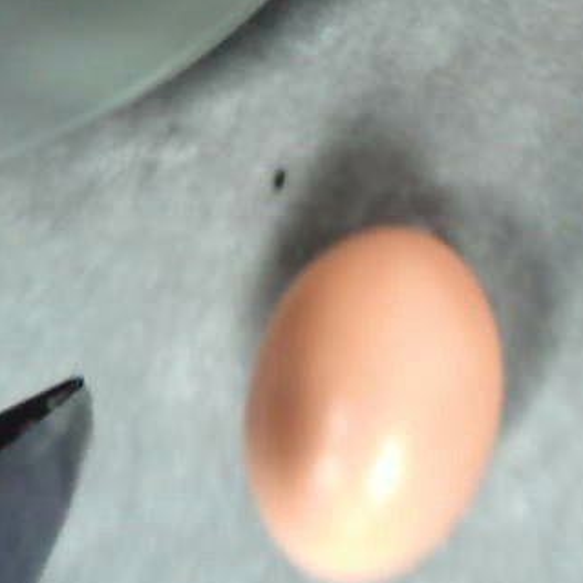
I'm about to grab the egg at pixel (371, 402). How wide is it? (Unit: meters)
I'd put it at 0.042 meters.

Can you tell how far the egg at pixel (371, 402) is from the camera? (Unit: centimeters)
Roughly 12.8 centimeters.

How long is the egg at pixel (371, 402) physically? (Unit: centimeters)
Maybe 6.0 centimeters.

